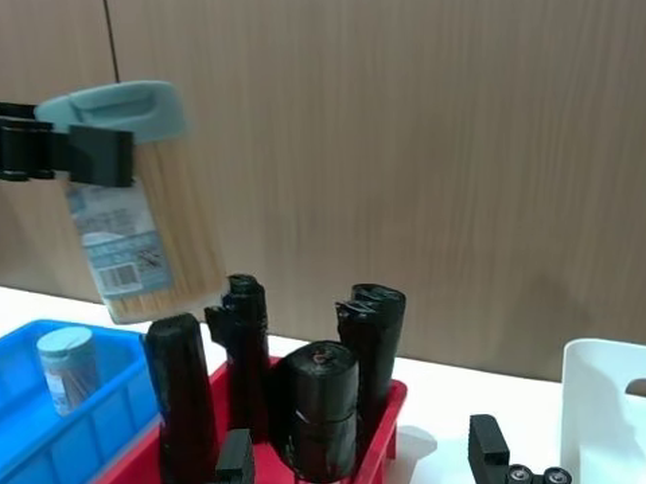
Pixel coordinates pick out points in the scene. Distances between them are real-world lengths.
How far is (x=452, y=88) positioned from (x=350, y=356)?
0.327 metres

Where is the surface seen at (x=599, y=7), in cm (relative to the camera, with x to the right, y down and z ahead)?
(24.8, -21.1, 47.2)

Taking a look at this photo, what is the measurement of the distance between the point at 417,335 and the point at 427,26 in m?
0.346

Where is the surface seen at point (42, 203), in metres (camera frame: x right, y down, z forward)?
(-0.411, -0.055, 0.798)

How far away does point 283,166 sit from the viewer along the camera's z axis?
2.091 ft

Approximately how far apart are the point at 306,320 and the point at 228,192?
192 millimetres

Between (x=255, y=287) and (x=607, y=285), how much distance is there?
0.366 meters

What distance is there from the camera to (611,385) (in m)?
0.445

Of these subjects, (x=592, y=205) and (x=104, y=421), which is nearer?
(x=104, y=421)

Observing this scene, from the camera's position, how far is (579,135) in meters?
0.508

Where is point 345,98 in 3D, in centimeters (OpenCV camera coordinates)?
(2.5, -15.5, 58.6)

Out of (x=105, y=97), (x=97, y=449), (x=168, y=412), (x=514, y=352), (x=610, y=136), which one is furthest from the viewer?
(x=514, y=352)

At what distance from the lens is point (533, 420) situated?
527 millimetres

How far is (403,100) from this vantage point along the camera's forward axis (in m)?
0.563

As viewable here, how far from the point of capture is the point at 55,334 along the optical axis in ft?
1.785

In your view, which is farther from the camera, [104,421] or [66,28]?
[66,28]

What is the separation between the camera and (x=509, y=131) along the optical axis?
0.532 m

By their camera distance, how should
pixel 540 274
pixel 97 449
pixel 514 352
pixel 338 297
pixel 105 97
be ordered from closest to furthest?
pixel 105 97, pixel 97 449, pixel 540 274, pixel 514 352, pixel 338 297

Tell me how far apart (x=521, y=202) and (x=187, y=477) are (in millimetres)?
410

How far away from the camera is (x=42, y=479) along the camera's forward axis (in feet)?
1.337

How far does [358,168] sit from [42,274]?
55.5 centimetres

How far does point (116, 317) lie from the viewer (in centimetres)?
19.3
